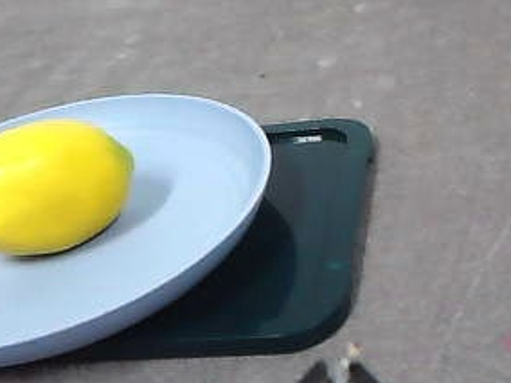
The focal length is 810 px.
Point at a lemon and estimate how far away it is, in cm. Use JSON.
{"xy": [40, 184], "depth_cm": 32.9}
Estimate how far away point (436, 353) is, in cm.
28.9
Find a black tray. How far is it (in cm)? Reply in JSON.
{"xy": [279, 292], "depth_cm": 32.2}
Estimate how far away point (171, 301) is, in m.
0.327
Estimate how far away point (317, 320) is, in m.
0.302
